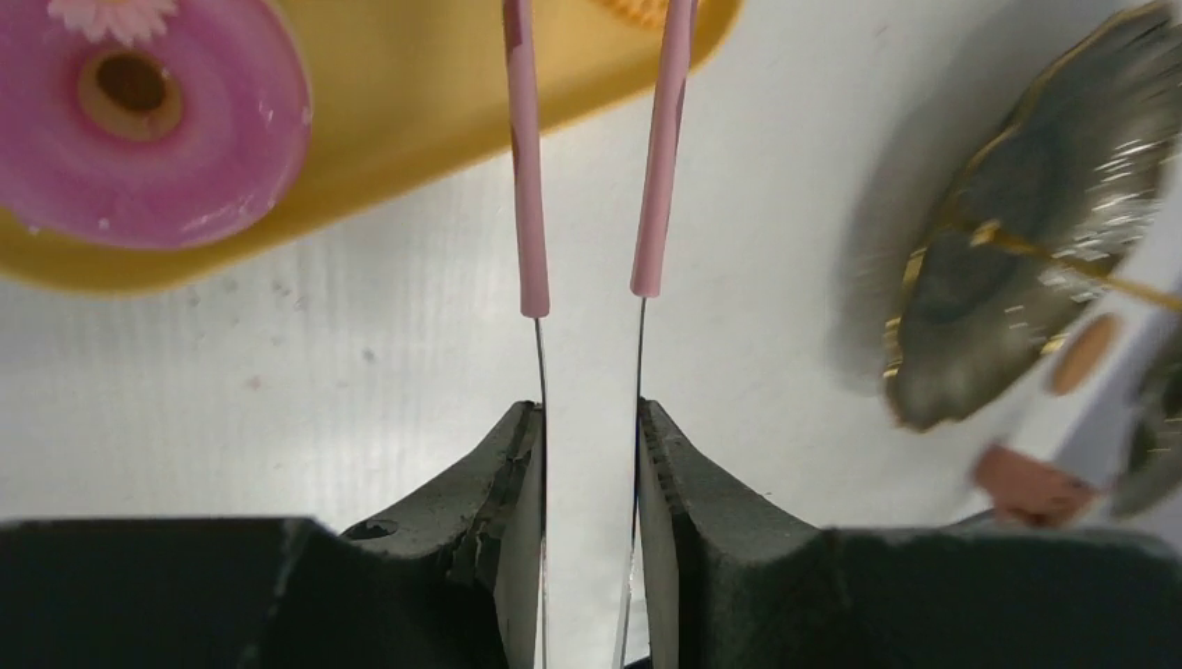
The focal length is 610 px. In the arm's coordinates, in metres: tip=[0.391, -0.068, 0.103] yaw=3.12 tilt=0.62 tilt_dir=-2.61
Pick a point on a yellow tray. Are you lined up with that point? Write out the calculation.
Yellow tray: pixel (404, 55)
Going straight down, the gripper lands at: (471, 280)
Offset right in the image ≈ -0.012 m
Offset up in the image ≈ 0.074 m
Image right, in the arm's axes = (cos(yaw), sin(yaw)) = (cos(3.12), sin(3.12)) = (-1.000, 0.022)
Image up, in the arm's axes = (-sin(yaw), cos(yaw)) = (-0.022, -1.000)
Move = offset right * image right + offset up * image up = -0.012 * (-1.000, 0.022) + 0.074 * (-0.022, -1.000) = (0.010, -0.074) m
New position = tip + move = (0.391, -0.068) + (0.010, -0.074) = (0.401, -0.142) m
Distance to move = sqrt(0.010^2 + (-0.074)^2) = 0.075 m
Lined up (within 0.02 m)? 0.075 >= 0.02, so no
